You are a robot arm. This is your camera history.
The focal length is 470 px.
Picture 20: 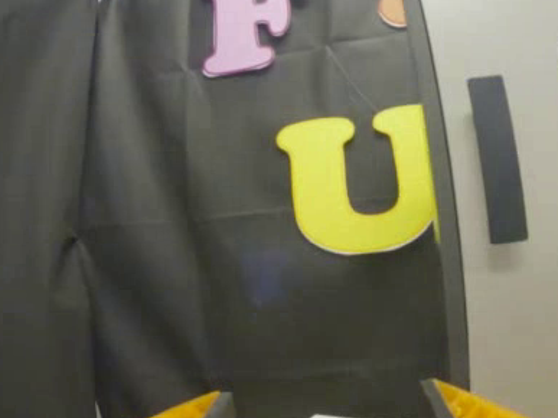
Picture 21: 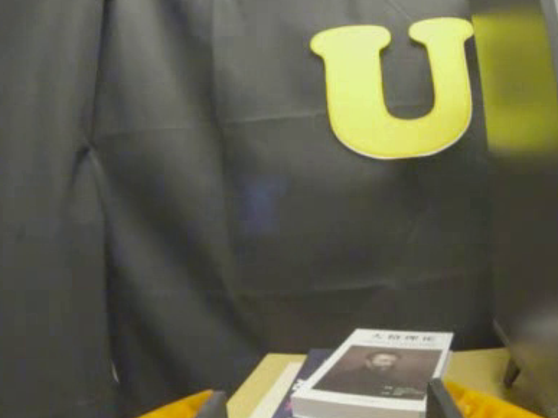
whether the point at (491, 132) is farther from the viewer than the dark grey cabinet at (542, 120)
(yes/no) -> Yes
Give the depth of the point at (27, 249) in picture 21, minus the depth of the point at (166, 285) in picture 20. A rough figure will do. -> -76 centimeters
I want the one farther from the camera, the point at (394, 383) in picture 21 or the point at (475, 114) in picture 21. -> The point at (475, 114) in picture 21
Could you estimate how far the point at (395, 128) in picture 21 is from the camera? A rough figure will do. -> Approx. 37 centimeters
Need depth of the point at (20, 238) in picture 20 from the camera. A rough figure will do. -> Approx. 97 centimeters
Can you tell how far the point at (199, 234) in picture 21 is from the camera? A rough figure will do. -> Approx. 41 centimeters
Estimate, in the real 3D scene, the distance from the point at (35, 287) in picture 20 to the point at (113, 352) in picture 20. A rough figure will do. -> Approx. 29 centimeters
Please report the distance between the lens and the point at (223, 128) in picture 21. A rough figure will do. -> Approx. 40 centimeters
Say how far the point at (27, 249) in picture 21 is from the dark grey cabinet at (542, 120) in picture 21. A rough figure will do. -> Approx. 38 centimeters
